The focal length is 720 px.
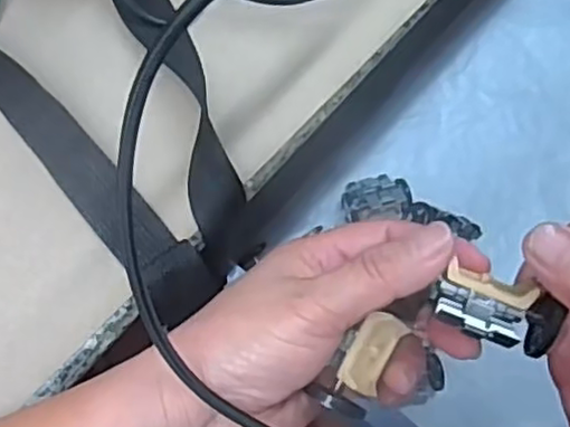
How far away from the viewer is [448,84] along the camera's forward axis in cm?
61.7

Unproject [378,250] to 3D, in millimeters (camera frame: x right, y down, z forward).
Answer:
(32, 14, 267)

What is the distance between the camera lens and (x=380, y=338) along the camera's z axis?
29.1 centimetres

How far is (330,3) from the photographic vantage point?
331 mm

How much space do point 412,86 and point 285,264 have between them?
1.181 ft

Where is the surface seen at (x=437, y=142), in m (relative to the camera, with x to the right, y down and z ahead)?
(0.116, -0.055, 0.607)

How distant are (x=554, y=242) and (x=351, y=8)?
0.440 ft

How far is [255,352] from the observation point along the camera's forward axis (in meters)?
0.259

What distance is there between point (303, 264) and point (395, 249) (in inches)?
1.54

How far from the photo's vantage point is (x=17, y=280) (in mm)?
287

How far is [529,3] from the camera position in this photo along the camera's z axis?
63.8cm

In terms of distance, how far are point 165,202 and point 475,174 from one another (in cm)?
36.2

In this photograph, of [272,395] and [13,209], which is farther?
[13,209]

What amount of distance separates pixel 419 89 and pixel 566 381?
1.190 ft

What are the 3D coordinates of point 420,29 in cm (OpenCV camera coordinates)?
(10.4, -14.5, 61.4)

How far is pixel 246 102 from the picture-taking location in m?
0.318

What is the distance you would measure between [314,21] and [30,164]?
138 millimetres

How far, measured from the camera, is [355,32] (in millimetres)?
330

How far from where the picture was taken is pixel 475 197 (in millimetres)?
603

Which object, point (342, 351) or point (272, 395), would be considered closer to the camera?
point (272, 395)
